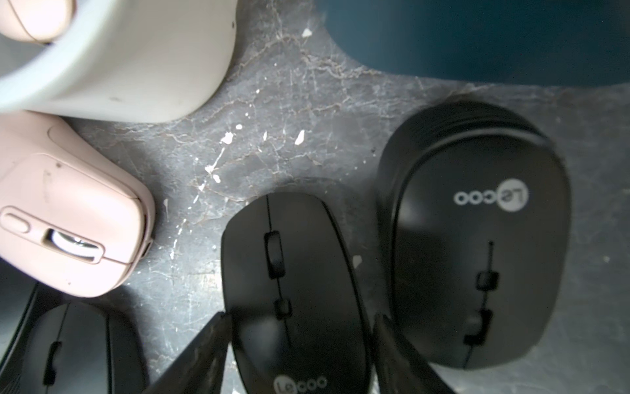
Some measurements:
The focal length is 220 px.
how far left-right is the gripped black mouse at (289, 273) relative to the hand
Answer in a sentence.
The left-right offset of the gripped black mouse at (289, 273) with respect to the end effector is 0.6 centimeters left.

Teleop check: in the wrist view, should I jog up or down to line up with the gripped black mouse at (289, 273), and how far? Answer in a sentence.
In the end effector frame, the vertical misalignment between the approach axis and the gripped black mouse at (289, 273) is 2.4 centimeters up.

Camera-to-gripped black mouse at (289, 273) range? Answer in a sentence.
The gripped black mouse at (289, 273) has a depth from the camera of 8.7 centimeters.

